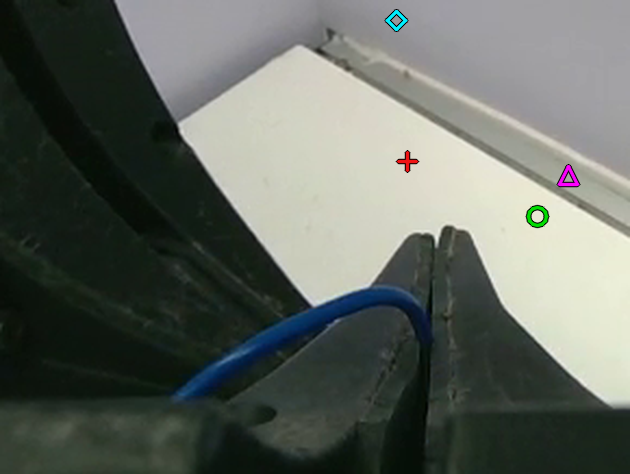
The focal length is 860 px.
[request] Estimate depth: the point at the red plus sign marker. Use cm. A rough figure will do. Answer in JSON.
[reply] {"value_cm": 67}
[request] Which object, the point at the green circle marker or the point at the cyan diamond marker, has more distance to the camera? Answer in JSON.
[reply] {"value": "point at the cyan diamond marker"}
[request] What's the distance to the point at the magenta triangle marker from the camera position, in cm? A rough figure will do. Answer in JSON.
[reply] {"value_cm": 63}
